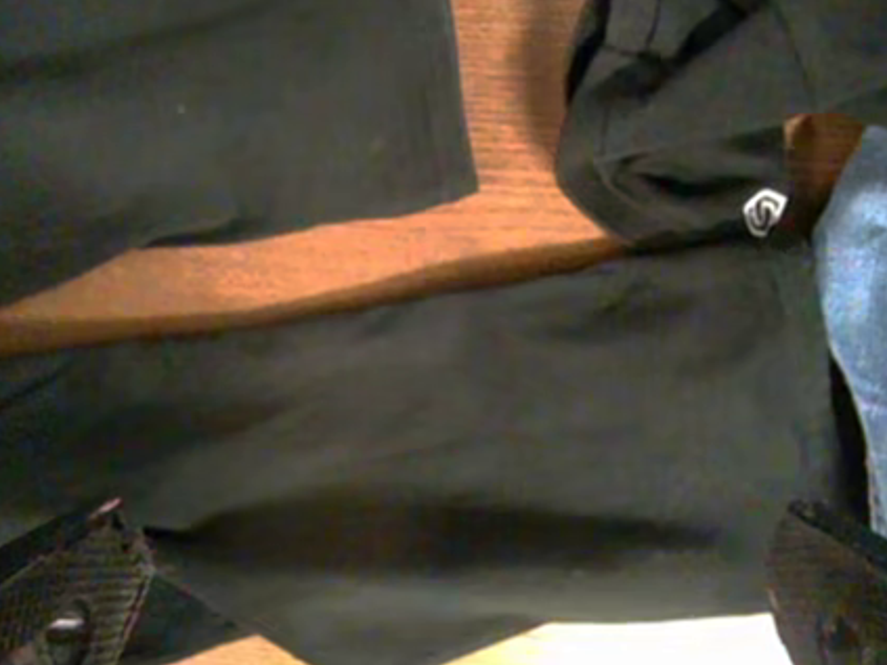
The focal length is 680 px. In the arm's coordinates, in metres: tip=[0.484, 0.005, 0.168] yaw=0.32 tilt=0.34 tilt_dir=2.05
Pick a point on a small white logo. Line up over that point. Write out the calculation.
Small white logo: pixel (764, 208)
Where the gripper would land: (480, 335)
Gap right in the picture ≈ 0.101 m
Gap up in the picture ≈ 0.049 m
Picture right, in the arm's axes = (cos(yaw), sin(yaw)) = (cos(0.32), sin(0.32)) = (0.949, 0.315)
Picture up, in the arm's axes = (-sin(yaw), cos(yaw)) = (-0.315, 0.949)
Move = gap right * picture right + gap up * picture up = 0.101 * (0.949, 0.315) + 0.049 * (-0.315, 0.949) = (0.080, 0.078) m
New position = tip + move = (0.484, 0.005) + (0.080, 0.078) = (0.564, 0.083) m
Length of the move = sqrt(0.080^2 + 0.078^2) = 0.112 m
Lined up to begin with (within 0.02 m)? 0.112 >= 0.02, so no
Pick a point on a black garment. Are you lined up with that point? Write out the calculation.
Black garment: pixel (97, 82)
Where the gripper would land: (480, 335)
Gap right in the picture ≈ -0.151 m
Gap up in the picture ≈ 0.098 m
Picture right, in the arm's axes = (cos(yaw), sin(yaw)) = (cos(0.32), sin(0.32)) = (0.949, 0.315)
Picture up, in the arm's axes = (-sin(yaw), cos(yaw)) = (-0.315, 0.949)
Move = gap right * picture right + gap up * picture up = -0.151 * (0.949, 0.315) + 0.098 * (-0.315, 0.949) = (-0.174, 0.045) m
New position = tip + move = (0.484, 0.005) + (-0.174, 0.045) = (0.310, 0.050) m
Length of the move = sqrt((-0.174)^2 + 0.045^2) = 0.180 m
Lined up (within 0.02 m)? 0.180 >= 0.02, so no
